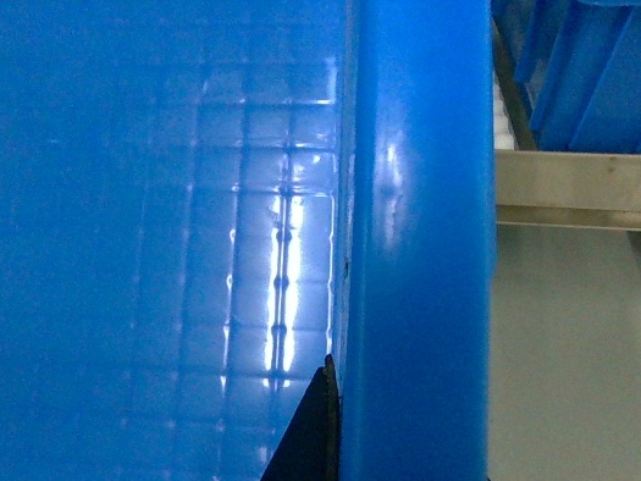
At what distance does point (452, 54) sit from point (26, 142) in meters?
0.231

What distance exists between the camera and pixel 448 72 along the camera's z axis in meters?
0.067

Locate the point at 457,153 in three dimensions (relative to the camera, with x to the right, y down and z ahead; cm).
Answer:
(1.8, -1.1, 6.5)

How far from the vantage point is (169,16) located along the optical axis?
24.7 cm

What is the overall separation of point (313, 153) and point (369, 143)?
191mm

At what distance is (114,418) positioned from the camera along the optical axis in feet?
0.675

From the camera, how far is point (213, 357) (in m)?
0.212

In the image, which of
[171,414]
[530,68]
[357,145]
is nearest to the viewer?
[357,145]

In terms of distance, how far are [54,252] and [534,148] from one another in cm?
48.7

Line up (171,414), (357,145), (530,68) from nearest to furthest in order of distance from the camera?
(357,145) < (171,414) < (530,68)

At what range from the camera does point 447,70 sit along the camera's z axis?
0.067 metres

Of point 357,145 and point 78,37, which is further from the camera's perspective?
point 78,37

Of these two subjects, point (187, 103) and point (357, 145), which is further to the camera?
point (187, 103)

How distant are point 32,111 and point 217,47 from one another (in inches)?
3.75

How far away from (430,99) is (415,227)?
1.8 centimetres

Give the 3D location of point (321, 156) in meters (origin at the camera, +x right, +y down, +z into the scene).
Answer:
(0.000, -0.044, 0.257)

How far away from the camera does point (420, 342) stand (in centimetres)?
6.1

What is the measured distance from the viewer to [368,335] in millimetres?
62

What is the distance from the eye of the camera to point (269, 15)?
0.253 m

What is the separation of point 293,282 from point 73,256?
102 mm

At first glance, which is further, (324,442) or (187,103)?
(187,103)

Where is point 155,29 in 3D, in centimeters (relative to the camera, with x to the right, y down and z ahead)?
(-8.1, -10.4, 24.1)

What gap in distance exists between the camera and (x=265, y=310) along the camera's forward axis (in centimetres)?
22.4
